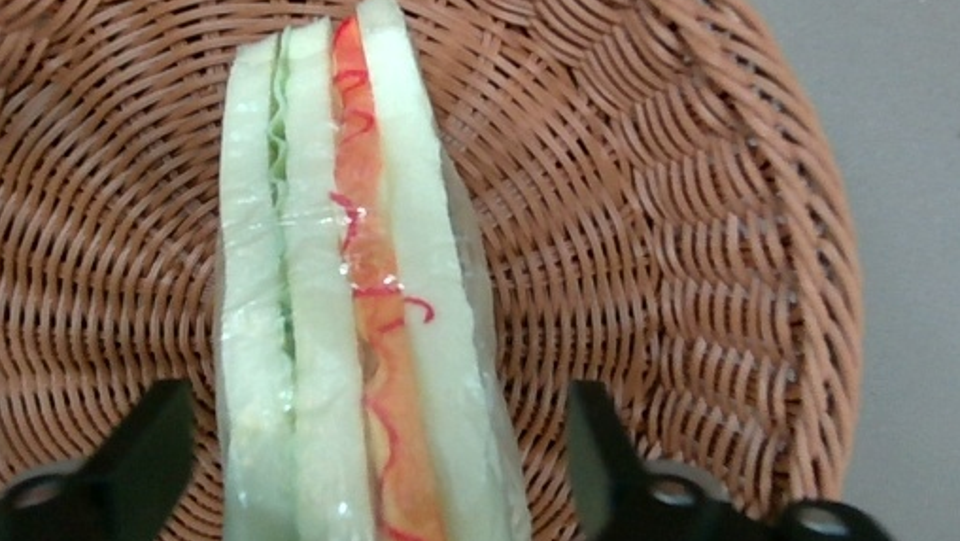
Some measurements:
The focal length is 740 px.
- Which side should I shove the basket seen at (x=660, y=82) from, left or right, so it slides out of the frame across the more distant side edge?
= right
- With 12 o'clock as straight ahead, which is closer to the direction of the basket seen at (x=660, y=82) for a viewer at the camera looking where it looks: 9 o'clock or 3 o'clock?
= 3 o'clock
